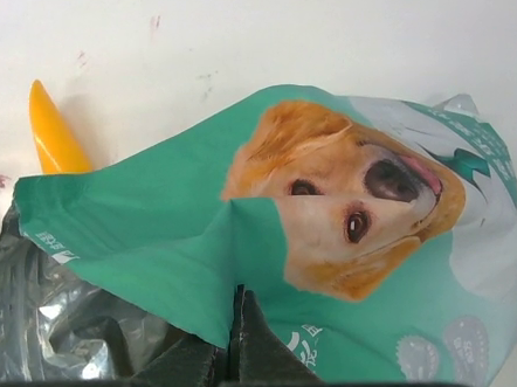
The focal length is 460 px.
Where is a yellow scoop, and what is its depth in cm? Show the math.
Location: (60, 152)
Edges: (35, 143), (65, 124)
Apparent size = sqrt((65 - 35)^2 + (143 - 124)^2) = 36 px
True size ≈ 3.3 cm
Depth = focal length * true size / apparent size = 460 * 3.3 / 36 = 42.2 cm
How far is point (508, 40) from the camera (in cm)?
43.1
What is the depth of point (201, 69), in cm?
45.5
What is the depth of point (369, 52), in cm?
44.2
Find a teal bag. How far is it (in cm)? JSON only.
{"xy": [370, 218], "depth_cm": 18.7}
